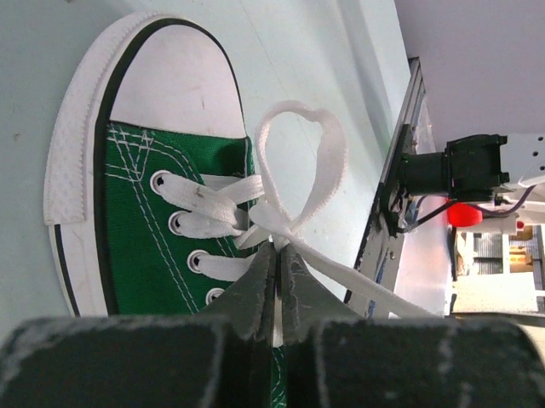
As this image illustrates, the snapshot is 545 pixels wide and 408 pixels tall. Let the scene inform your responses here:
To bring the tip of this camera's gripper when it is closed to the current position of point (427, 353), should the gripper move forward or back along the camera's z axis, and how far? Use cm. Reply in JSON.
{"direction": "back", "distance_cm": 11.8}

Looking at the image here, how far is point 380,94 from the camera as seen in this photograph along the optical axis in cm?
51.4

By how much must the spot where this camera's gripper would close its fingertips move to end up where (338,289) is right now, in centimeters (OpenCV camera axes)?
(6.3, 6.7, 21.3)

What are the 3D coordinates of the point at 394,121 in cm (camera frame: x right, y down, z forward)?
(19.3, -13.1, 57.1)

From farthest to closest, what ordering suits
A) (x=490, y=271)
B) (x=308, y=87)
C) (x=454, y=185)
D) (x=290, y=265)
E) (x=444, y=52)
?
(x=490, y=271) → (x=444, y=52) → (x=454, y=185) → (x=308, y=87) → (x=290, y=265)

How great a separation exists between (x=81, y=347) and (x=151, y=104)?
0.123 meters

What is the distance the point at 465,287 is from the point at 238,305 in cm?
429.0

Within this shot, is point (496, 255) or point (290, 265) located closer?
point (290, 265)

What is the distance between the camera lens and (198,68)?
0.513 feet

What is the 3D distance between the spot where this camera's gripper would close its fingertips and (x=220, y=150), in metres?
0.050

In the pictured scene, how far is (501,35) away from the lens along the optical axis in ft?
2.098

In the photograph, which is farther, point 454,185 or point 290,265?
point 454,185

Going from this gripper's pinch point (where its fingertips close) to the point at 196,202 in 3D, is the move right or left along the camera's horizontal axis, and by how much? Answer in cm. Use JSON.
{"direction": "left", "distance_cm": 3.0}

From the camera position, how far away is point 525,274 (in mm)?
3529

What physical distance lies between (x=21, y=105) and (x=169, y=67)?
56mm

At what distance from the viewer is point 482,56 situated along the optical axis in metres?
0.677

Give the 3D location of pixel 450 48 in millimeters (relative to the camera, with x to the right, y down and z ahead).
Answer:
(341, -300, 687)

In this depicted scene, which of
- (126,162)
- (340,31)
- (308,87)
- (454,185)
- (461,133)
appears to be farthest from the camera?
(461,133)

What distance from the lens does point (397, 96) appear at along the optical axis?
590 mm

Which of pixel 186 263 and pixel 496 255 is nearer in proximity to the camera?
pixel 186 263

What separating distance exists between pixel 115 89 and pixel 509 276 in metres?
4.306

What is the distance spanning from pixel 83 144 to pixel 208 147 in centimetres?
4.7

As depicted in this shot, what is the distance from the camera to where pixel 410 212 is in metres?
0.563

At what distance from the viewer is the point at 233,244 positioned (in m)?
0.150

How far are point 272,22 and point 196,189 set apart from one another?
20.3 centimetres

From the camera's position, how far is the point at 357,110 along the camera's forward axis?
1.416 feet

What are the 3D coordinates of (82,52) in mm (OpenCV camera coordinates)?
(-80, -64, 156)
